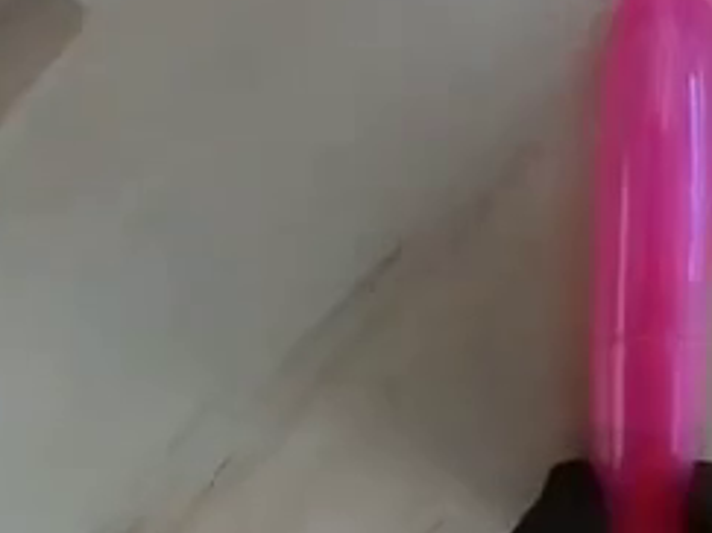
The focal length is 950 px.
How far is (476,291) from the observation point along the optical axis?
74 mm

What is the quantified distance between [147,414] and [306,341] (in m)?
0.01

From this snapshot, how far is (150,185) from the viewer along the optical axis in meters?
0.08

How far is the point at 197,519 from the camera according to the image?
0.08 meters

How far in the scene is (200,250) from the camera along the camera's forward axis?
77 millimetres

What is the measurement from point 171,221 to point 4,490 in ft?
0.09

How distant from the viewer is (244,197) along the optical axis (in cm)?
7.6

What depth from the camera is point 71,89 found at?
78 millimetres

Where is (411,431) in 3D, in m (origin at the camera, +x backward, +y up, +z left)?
(-0.076, -0.013, -0.005)

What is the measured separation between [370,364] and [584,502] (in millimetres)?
22

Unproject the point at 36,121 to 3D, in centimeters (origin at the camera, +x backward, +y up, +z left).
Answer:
(-8.0, 1.1, 2.3)

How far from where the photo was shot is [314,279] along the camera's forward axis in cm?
7.6

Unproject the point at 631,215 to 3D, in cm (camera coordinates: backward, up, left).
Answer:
(-7.2, 0.4, -2.1)

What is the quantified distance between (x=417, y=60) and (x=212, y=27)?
1.5 cm

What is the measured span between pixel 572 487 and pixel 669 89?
3.4cm

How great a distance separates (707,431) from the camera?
0.08 metres

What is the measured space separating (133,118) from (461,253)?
1.03 inches

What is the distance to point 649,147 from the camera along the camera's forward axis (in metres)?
0.07
